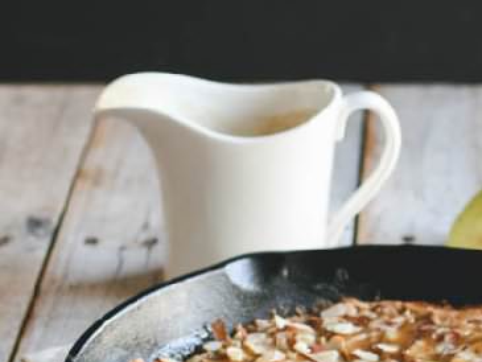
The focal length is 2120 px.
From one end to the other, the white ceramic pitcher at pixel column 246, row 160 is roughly 14.5 cm.
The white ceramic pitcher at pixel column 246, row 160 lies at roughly 101.1 cm from the camera.
